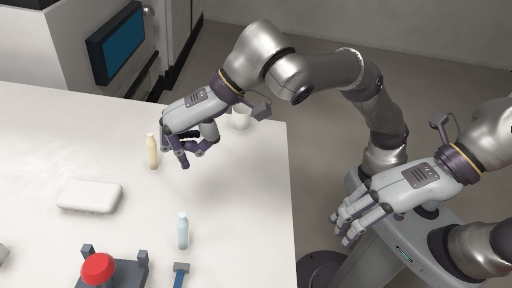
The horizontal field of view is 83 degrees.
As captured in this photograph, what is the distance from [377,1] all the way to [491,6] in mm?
1498

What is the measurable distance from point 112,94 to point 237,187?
1238 mm

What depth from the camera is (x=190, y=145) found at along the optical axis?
515mm

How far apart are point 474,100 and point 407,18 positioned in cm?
140.2

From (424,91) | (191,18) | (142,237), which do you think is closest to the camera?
(142,237)

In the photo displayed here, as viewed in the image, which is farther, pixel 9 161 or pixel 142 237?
pixel 9 161

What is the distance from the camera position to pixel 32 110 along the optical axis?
3.224 feet

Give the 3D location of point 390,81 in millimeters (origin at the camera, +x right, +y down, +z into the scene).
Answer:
(1615, -751, 3507)

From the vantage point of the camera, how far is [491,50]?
4231mm

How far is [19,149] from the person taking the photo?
85.3 centimetres

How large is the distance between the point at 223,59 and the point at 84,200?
2769 mm

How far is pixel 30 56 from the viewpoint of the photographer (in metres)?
1.178

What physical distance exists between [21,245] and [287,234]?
0.623m

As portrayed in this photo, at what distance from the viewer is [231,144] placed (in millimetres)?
1008

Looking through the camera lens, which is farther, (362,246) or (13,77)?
(13,77)

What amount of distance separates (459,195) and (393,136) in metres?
1.778

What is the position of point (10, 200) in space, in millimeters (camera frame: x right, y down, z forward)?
(-615, 141, 731)

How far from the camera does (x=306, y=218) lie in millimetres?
1849

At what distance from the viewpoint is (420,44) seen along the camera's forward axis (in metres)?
4.210

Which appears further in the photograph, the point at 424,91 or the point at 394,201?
the point at 424,91

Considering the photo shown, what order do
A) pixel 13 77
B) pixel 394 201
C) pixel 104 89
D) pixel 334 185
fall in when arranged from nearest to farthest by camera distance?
pixel 394 201, pixel 13 77, pixel 104 89, pixel 334 185

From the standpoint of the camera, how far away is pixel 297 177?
2.101 m

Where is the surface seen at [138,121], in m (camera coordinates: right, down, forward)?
(-0.412, -0.079, 1.023)
